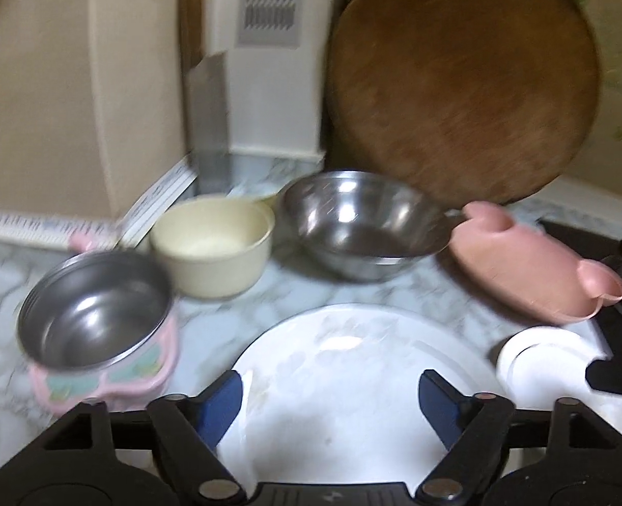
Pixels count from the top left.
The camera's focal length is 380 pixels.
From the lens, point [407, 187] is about 17.9 inches away.
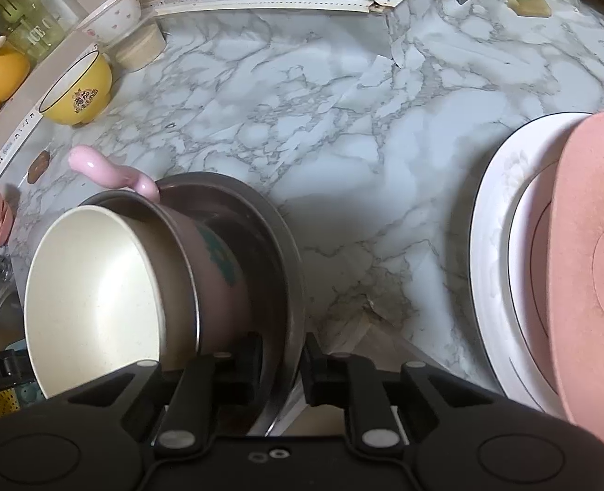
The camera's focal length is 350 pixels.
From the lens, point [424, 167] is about 8.5 inches away.
